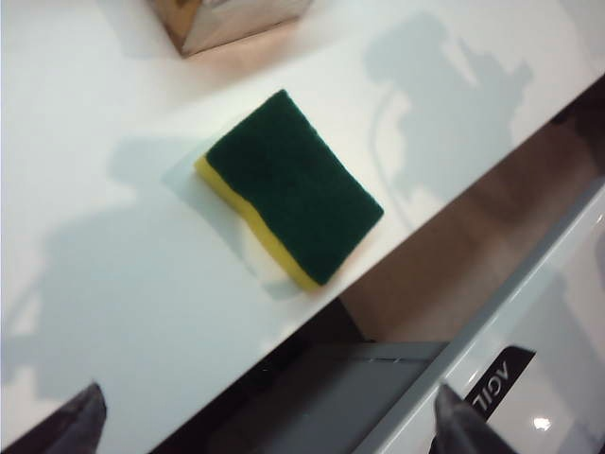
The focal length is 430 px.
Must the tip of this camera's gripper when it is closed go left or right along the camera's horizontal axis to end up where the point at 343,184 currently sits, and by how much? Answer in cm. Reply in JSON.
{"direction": "right", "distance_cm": 3.0}

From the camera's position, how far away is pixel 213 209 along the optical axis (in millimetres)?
263

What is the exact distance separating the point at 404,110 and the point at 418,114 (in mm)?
14

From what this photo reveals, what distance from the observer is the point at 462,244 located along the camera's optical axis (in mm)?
1266

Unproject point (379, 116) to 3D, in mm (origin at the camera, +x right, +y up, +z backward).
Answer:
(53, 86, -332)

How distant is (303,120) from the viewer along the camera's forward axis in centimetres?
26.9

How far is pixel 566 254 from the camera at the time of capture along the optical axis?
16.02 inches

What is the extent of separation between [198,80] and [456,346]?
0.922 feet

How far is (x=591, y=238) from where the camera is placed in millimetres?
426

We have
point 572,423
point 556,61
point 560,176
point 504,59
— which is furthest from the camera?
point 560,176

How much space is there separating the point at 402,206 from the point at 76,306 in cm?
22.5

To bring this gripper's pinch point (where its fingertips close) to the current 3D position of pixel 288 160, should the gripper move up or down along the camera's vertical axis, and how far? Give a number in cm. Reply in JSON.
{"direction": "up", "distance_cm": 7.9}

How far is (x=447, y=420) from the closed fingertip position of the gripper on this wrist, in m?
0.038

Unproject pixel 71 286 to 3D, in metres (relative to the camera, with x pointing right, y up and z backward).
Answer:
(-0.124, -0.030, -0.224)

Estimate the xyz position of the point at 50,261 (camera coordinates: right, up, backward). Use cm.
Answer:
(-13.3, -1.7, -22.1)

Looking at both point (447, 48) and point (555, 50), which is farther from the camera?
point (555, 50)

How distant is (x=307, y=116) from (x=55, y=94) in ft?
0.503

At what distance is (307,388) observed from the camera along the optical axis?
729mm

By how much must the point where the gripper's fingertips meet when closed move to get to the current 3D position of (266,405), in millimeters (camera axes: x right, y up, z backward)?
(-73, -289, -701)

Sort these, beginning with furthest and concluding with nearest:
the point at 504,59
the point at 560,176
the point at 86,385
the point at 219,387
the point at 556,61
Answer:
the point at 560,176 > the point at 556,61 > the point at 504,59 > the point at 219,387 > the point at 86,385

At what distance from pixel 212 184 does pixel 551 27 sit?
1.350 feet

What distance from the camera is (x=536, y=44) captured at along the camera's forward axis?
0.435m

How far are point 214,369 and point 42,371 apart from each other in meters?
0.085

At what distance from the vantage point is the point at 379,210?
0.921ft

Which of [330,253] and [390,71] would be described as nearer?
[330,253]

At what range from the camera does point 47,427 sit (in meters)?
0.079

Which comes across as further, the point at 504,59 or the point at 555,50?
the point at 555,50
